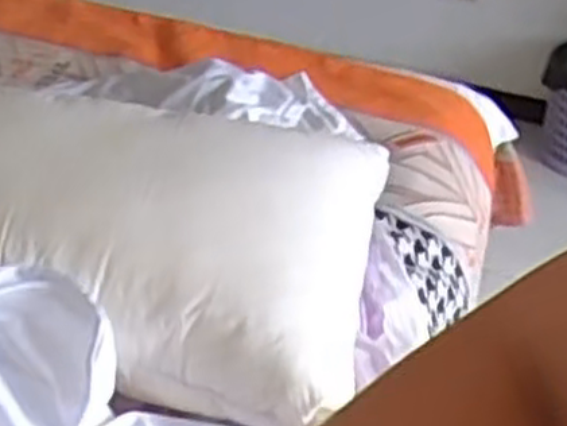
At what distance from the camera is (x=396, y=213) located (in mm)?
1151

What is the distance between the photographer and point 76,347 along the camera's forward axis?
78.2 centimetres

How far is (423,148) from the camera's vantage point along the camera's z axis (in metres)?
1.29

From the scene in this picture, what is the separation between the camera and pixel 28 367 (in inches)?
30.58

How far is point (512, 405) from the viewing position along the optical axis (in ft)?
1.24

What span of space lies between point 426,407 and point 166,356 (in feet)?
1.55

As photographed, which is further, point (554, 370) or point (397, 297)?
point (397, 297)

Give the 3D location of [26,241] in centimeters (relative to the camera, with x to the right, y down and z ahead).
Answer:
(-22.5, 2.6, 83.6)

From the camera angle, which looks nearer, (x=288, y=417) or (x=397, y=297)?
(x=288, y=417)

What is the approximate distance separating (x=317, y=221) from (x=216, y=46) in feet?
1.74

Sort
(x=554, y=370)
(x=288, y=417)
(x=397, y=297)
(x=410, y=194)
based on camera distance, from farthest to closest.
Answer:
(x=410, y=194), (x=397, y=297), (x=288, y=417), (x=554, y=370)

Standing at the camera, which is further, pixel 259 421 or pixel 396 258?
pixel 396 258

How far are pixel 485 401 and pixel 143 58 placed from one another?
109.4 centimetres

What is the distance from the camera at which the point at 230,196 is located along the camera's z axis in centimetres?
88.7

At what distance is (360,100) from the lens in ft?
4.67

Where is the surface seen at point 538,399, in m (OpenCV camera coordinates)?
(0.091, 0.067, 0.378)

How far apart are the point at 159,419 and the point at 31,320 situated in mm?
145

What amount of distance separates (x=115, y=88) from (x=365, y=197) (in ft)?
1.31

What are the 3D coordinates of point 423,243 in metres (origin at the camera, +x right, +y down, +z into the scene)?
(0.157, 0.033, 1.158)

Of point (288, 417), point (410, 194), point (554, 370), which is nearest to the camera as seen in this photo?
point (554, 370)

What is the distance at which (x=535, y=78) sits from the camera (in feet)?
8.25

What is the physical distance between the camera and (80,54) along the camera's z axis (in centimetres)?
135.5

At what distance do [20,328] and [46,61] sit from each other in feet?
2.15
